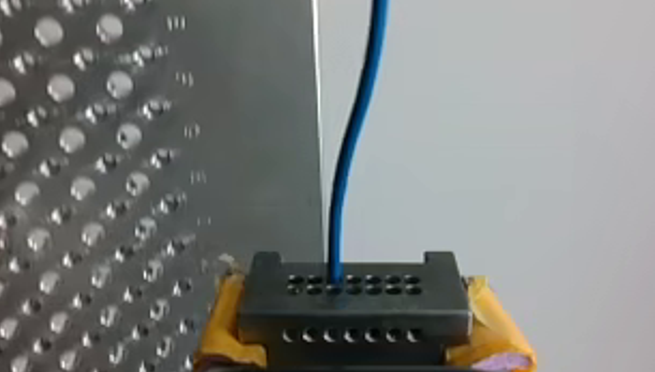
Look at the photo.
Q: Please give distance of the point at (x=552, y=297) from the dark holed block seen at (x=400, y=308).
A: 113 centimetres.
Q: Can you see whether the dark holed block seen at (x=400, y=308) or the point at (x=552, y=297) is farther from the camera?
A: The point at (x=552, y=297).
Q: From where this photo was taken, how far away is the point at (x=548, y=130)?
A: 102 centimetres.
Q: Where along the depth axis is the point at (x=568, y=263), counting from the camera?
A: 113 centimetres.
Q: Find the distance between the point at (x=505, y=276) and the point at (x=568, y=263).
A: 12 centimetres.
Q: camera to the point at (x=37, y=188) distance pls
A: 25 centimetres.
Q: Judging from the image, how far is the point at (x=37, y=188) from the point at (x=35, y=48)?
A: 5 centimetres.
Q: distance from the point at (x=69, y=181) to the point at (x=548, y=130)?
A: 90 centimetres.
